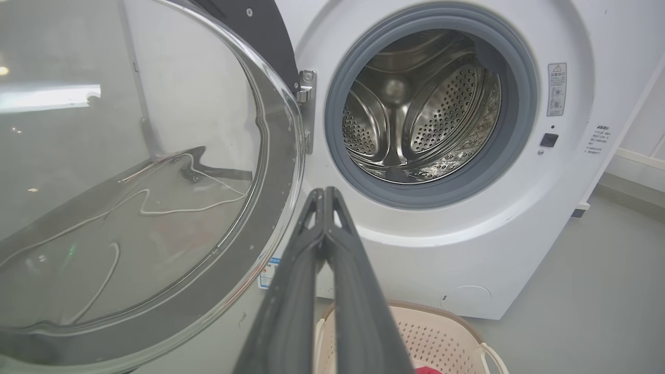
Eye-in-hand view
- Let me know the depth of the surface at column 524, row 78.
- Roughly 38.0 cm
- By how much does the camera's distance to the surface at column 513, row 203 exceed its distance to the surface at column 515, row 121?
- Roughly 6.7 cm
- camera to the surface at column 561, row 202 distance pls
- Roughly 45.2 cm
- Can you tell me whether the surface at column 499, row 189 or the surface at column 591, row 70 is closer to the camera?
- The surface at column 591, row 70
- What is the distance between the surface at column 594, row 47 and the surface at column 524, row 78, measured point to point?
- Roughly 9.3 cm
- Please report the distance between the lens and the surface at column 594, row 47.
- Roughly 33.6 cm
